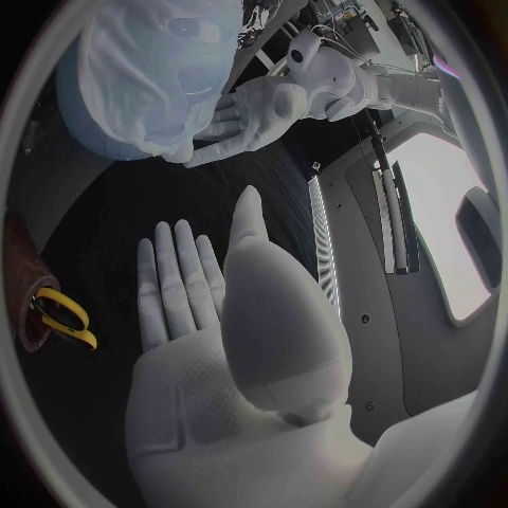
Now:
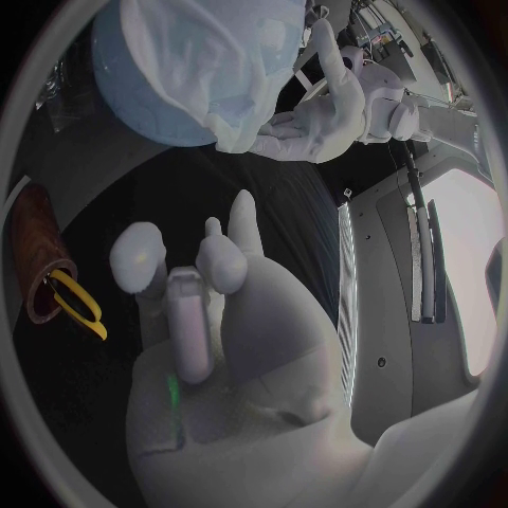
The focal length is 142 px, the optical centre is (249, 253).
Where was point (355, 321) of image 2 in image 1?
[335, 285]
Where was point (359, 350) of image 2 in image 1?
[342, 311]
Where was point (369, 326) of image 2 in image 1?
[350, 288]
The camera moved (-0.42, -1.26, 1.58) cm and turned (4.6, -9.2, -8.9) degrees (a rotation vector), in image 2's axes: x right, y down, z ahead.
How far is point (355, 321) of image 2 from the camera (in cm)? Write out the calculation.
In image 1: (335, 285)
Lens distortion: too large to triangulate
Depth by eye ≈ 108.2 cm
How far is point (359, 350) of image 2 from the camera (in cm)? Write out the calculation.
In image 1: (342, 311)
Lens distortion: too large to triangulate
Depth by eye ≈ 88.9 cm
